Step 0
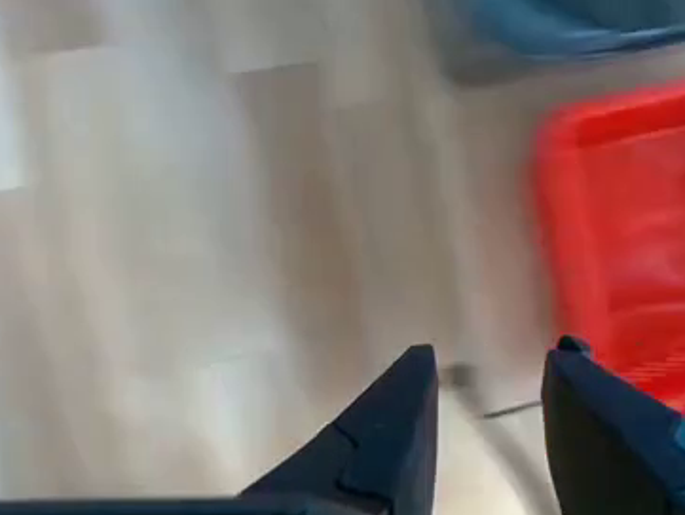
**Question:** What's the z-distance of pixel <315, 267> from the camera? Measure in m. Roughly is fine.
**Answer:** About 0.28 m.

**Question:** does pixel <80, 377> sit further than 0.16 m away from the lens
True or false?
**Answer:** True.

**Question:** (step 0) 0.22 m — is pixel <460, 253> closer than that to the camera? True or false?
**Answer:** False.

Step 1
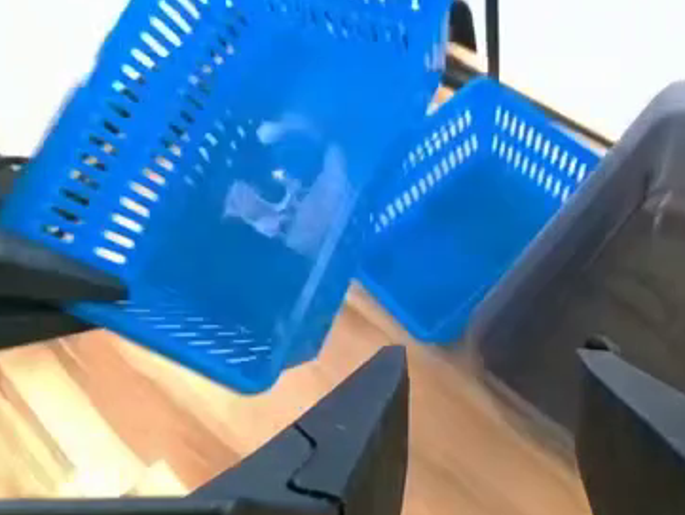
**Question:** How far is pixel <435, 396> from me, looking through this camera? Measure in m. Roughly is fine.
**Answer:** About 0.40 m.

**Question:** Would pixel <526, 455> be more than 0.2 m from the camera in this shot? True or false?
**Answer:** True.

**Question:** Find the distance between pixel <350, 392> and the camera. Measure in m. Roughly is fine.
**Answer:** About 0.08 m.

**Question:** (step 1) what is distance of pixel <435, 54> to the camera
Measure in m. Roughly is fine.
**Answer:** About 0.24 m.

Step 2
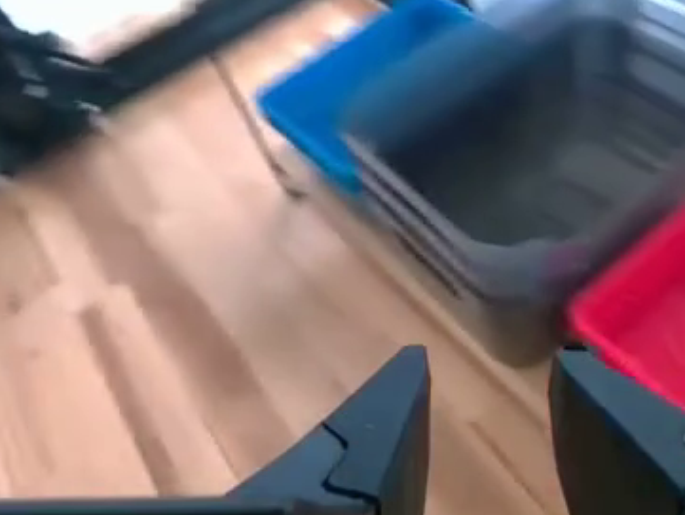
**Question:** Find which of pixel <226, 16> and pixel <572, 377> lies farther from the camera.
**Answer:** Pixel <226, 16>.

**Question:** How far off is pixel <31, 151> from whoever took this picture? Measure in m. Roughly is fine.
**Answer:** About 0.64 m.

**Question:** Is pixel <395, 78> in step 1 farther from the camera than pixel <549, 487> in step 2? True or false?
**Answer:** False.

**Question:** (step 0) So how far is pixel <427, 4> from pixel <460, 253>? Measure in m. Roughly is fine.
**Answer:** About 0.11 m.

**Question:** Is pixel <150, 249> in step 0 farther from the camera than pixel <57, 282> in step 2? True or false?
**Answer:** False.

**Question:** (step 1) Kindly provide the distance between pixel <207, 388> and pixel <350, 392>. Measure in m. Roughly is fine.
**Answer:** About 0.38 m.

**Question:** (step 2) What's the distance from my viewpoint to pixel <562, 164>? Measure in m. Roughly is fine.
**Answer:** About 0.43 m.

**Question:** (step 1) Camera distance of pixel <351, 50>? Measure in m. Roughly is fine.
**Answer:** About 0.27 m.

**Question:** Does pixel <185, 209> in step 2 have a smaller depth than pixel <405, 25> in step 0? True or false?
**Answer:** False.

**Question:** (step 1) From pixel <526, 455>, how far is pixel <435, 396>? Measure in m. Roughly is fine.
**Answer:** About 0.07 m.

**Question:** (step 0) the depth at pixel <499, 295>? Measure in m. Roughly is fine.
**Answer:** About 0.29 m.

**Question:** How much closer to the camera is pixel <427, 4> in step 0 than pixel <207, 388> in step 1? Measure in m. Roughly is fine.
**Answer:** 0.17 m.

